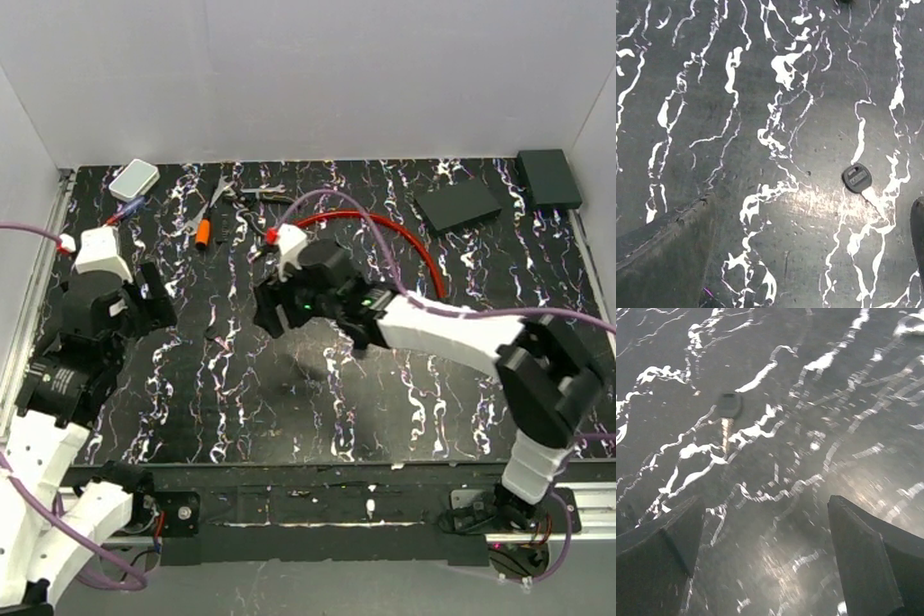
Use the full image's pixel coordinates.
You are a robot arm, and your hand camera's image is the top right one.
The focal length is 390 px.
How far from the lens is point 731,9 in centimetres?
43.0

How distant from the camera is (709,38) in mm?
421

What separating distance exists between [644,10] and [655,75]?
0.08 m

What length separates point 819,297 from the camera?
0.36 metres

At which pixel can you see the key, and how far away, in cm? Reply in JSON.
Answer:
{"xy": [855, 179], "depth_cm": 38.3}

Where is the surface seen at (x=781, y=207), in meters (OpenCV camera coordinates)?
(0.012, 0.052, 0.379)

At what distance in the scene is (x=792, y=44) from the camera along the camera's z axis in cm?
42.1

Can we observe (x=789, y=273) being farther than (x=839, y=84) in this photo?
No

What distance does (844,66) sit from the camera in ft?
1.36

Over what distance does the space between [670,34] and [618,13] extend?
0.06 m

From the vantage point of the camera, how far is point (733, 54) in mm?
417

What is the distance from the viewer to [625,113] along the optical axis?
40.0cm

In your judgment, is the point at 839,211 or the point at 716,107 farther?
the point at 716,107

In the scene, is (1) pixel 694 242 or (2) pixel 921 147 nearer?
(1) pixel 694 242

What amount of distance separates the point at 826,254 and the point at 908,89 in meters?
0.20

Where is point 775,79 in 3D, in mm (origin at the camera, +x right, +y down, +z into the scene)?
(8, -78, 411)

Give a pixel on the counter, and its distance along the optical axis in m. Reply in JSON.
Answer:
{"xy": [668, 119], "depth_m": 0.400}

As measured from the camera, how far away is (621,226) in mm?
374

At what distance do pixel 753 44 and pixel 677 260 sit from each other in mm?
341
